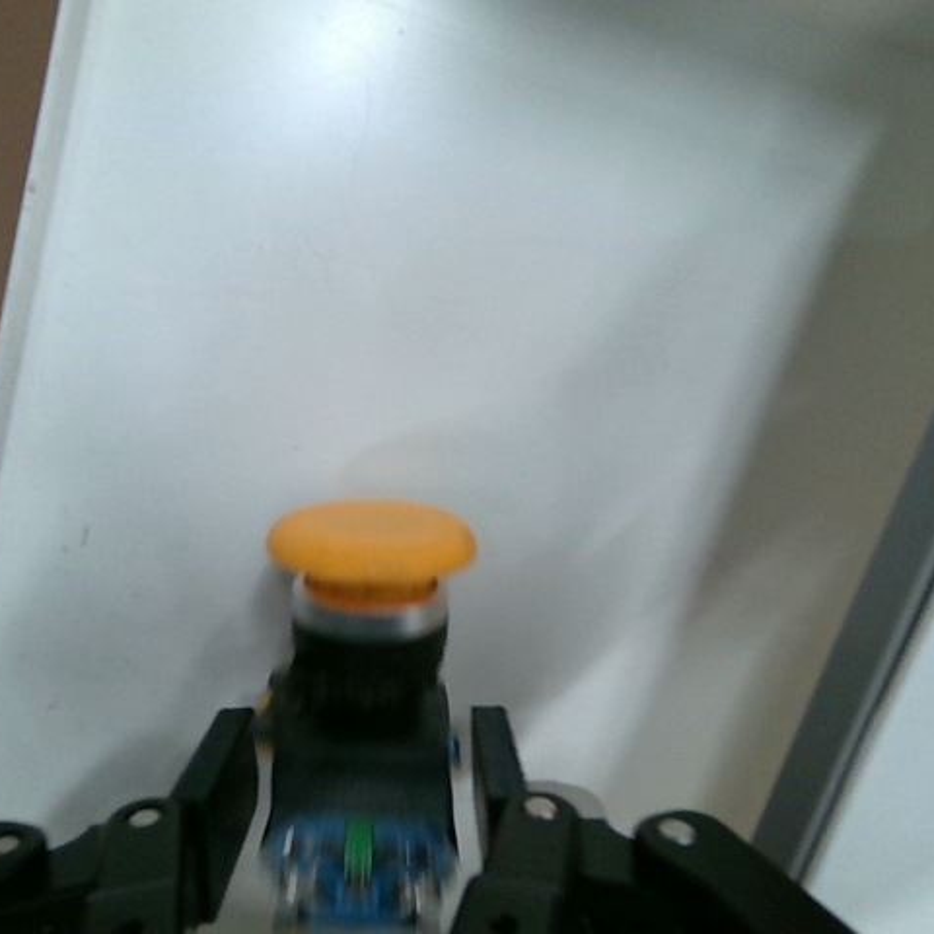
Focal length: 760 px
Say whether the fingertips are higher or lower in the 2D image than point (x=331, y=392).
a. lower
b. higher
a. lower
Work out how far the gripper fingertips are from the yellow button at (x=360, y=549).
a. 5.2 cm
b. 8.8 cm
a. 5.2 cm
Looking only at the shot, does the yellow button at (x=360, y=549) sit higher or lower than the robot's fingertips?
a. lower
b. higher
b. higher
